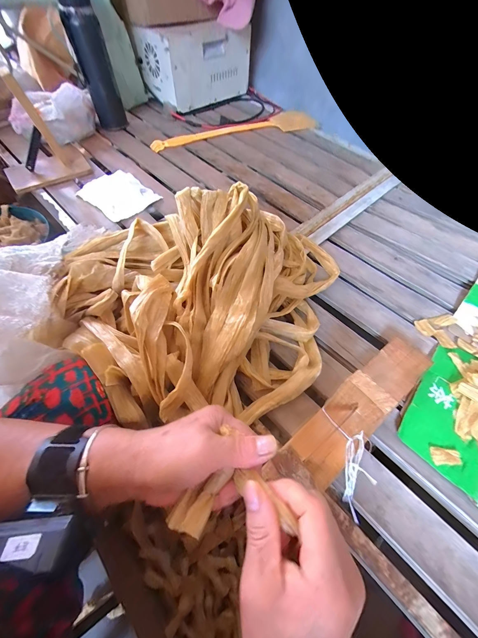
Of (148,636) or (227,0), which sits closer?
(148,636)

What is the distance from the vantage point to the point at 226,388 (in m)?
0.34

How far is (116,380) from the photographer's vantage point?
12.33 inches

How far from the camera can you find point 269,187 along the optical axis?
2.043 feet

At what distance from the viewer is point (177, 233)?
0.41 meters

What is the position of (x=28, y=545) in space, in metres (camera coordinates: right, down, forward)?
(-0.140, 0.150, 0.167)

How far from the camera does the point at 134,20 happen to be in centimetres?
67.8

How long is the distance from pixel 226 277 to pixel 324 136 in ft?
2.30

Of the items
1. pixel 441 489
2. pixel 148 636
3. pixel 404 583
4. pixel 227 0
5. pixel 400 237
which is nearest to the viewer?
pixel 404 583

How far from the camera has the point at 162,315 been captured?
31.9 centimetres

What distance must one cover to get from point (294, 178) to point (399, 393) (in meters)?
0.56

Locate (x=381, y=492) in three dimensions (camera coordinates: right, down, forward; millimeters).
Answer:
(164, 199, 289)

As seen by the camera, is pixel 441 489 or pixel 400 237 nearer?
pixel 441 489

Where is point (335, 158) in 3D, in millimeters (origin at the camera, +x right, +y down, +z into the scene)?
(276, -457, 717)

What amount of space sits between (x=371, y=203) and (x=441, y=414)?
0.49 m

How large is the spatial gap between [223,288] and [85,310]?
20.9 centimetres

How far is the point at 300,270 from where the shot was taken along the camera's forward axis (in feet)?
1.39

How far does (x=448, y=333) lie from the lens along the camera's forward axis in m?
0.41

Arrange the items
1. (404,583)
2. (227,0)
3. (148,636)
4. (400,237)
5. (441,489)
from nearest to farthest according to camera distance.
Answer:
(404,583) → (441,489) → (148,636) → (400,237) → (227,0)

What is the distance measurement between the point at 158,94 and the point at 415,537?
3.789 feet

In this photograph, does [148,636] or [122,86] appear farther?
[122,86]

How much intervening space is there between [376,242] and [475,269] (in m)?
0.18

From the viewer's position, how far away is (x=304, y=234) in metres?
0.54
